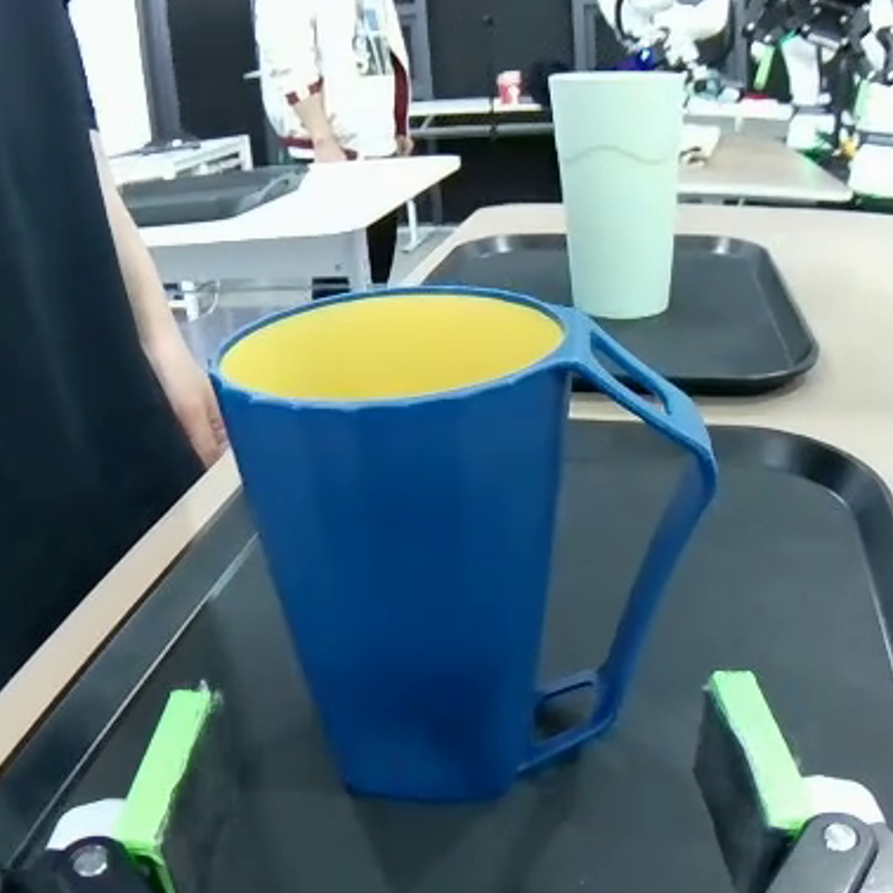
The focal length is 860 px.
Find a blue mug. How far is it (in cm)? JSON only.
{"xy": [431, 539], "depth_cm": 16.3}
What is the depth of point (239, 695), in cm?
24.7
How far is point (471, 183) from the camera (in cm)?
448.9
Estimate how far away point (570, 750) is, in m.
0.217
